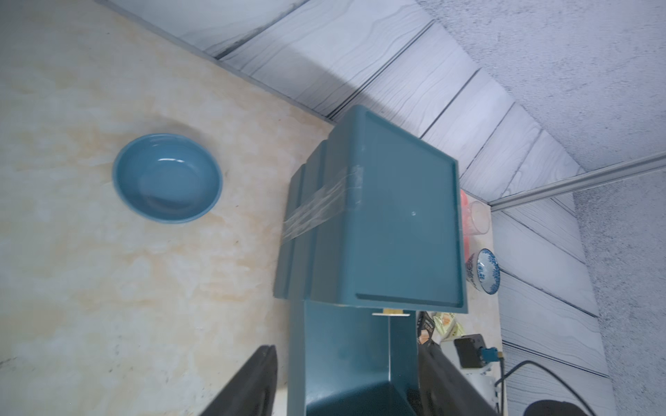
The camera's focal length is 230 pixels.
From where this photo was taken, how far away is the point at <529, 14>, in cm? 37.1 cm
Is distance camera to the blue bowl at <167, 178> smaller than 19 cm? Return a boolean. false
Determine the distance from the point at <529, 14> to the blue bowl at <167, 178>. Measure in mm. 607 mm
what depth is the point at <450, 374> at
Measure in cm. 7.2 cm
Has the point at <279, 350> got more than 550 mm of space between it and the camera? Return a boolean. false
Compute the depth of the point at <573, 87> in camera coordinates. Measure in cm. 47.5 cm
